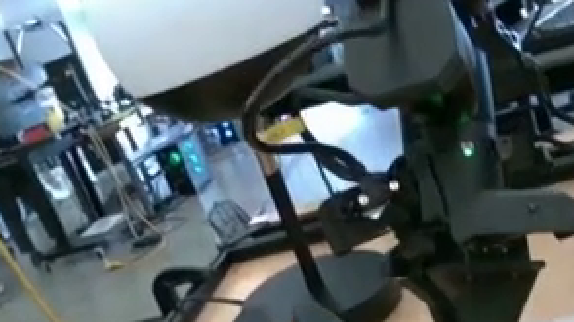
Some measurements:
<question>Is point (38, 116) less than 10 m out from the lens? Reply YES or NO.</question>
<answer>YES.</answer>
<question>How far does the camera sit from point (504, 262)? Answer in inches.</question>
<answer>14.1 in.</answer>
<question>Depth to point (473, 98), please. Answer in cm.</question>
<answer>37.3 cm.</answer>
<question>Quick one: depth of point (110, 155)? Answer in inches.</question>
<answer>177.9 in.</answer>
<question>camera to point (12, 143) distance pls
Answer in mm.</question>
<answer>4154 mm.</answer>
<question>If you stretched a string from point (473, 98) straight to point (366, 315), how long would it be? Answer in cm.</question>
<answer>24.9 cm.</answer>
